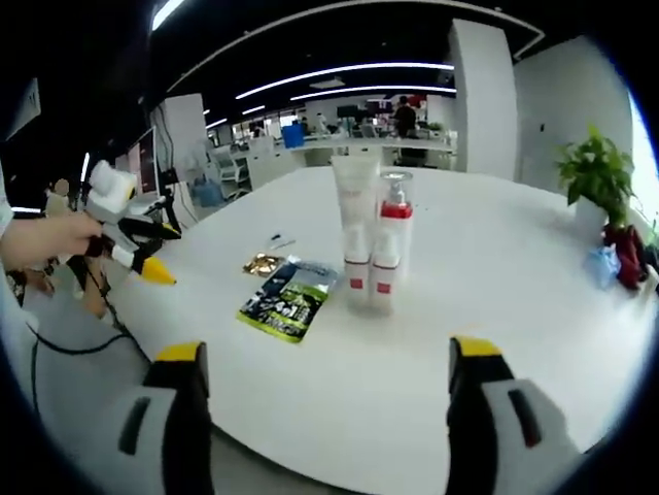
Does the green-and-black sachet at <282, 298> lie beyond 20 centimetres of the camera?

yes

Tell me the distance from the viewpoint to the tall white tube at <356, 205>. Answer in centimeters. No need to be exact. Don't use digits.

twenty-five centimetres

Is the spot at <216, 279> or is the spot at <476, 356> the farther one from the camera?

the spot at <216, 279>

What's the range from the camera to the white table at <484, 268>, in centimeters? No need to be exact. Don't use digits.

thirty-one centimetres

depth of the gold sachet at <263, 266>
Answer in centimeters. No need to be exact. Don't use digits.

thirty-nine centimetres

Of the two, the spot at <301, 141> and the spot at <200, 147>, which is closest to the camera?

the spot at <301, 141>

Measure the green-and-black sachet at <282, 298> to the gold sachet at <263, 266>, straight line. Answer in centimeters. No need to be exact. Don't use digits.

eleven centimetres

